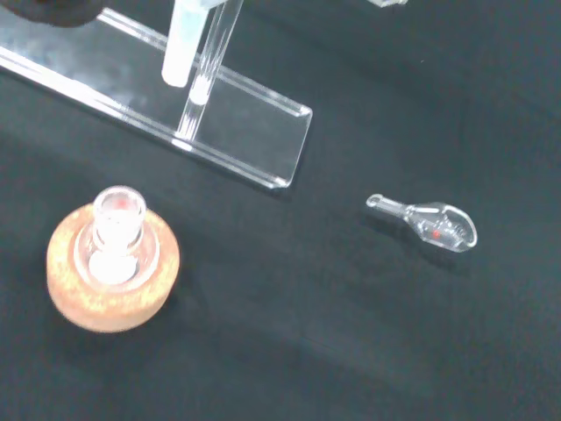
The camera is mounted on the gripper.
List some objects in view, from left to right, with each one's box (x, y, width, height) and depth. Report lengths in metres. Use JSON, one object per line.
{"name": "clear acrylic rack", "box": [0, 0, 312, 189], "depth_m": 0.447}
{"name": "small pear-shaped glass flask", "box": [46, 186, 134, 146], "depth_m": 0.319}
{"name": "round glass flask", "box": [74, 186, 86, 106], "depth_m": 0.312}
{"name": "small pear-shaped glass flask", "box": [366, 194, 112, 59], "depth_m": 0.480}

